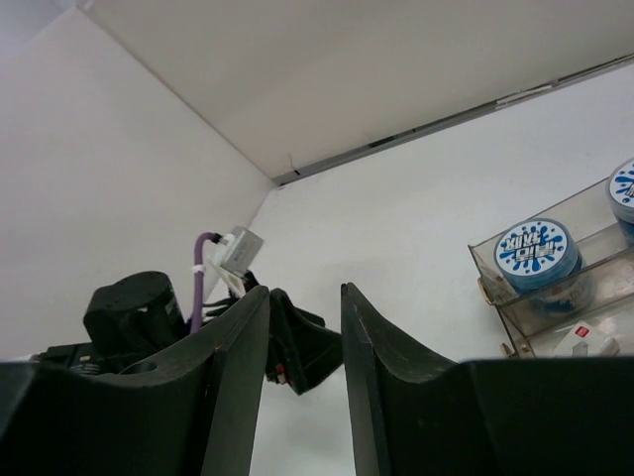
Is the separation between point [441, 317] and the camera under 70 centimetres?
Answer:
yes
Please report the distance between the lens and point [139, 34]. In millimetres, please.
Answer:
816 millimetres
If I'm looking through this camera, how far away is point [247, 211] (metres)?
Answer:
1.018 metres
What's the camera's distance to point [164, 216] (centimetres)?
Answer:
87.4 centimetres
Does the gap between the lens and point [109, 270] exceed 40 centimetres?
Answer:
yes
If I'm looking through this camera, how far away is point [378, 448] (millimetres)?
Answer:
62 millimetres
